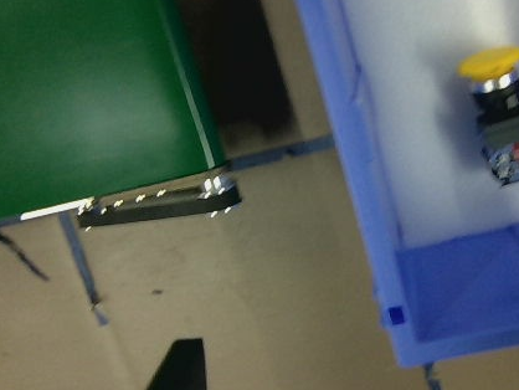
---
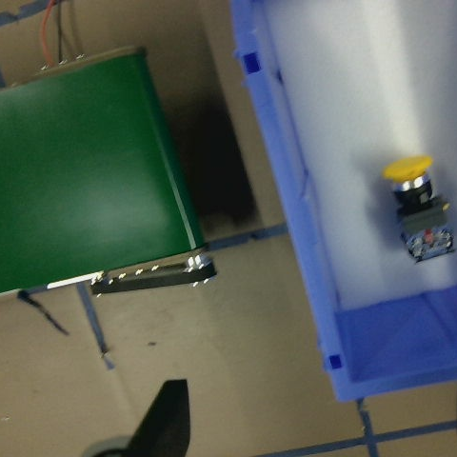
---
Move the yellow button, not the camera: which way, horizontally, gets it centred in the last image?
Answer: Left
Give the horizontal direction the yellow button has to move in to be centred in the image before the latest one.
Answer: Left
